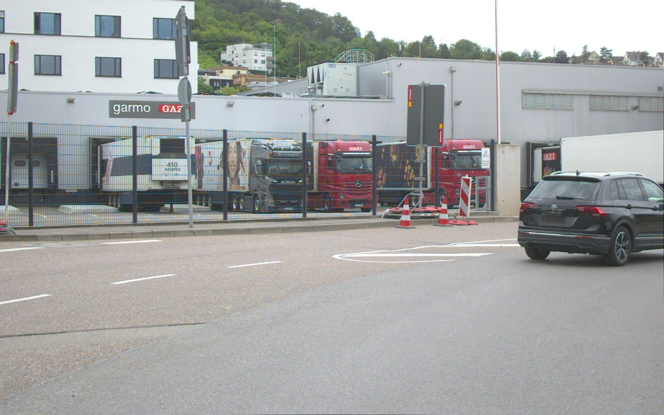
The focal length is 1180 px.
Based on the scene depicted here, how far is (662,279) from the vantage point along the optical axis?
18.1m

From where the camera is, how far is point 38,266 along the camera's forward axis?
17.1 metres

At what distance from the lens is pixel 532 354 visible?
1082 centimetres

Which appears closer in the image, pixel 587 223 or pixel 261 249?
pixel 587 223

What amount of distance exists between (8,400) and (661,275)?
13176 mm

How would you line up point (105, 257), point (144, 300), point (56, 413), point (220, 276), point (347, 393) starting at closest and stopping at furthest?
point (56, 413) < point (347, 393) < point (144, 300) < point (220, 276) < point (105, 257)

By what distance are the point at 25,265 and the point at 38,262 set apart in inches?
16.4

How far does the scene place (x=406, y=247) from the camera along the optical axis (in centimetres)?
2319

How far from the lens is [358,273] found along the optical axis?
17.8m

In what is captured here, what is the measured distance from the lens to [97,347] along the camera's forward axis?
10356mm

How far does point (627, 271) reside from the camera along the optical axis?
19382 millimetres

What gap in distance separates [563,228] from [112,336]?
11.0 metres

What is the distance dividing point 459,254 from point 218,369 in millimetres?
12975

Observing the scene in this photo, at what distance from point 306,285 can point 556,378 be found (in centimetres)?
670

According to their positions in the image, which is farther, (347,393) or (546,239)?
(546,239)

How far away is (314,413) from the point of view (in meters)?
7.82

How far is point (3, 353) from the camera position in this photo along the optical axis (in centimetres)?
978

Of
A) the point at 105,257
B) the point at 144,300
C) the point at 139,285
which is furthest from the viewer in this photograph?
the point at 105,257

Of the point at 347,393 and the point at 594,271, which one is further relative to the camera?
the point at 594,271

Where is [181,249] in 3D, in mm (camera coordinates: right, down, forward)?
(-2622, 807, 20960)

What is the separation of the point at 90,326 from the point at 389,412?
4.49 metres

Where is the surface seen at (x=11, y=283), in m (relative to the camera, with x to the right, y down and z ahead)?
(-4.01, 1.00, 14.94)

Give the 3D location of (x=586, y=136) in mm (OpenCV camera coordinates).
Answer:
(15427, -4011, 71383)
